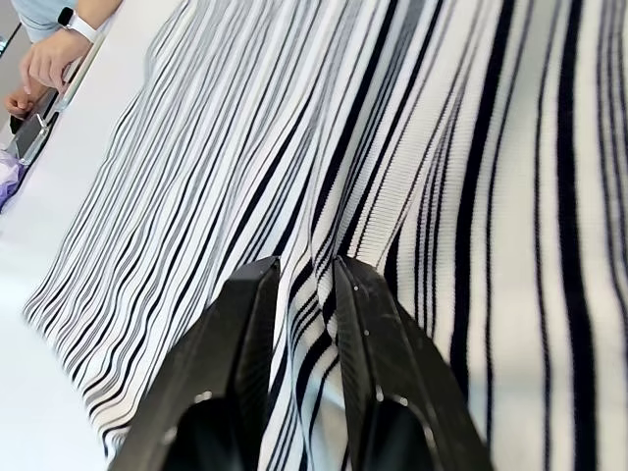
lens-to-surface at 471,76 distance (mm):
98
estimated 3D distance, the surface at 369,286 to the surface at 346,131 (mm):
74
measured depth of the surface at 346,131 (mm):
121
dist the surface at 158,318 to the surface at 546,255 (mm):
175
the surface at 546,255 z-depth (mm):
78
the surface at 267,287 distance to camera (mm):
77
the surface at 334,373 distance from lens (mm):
90
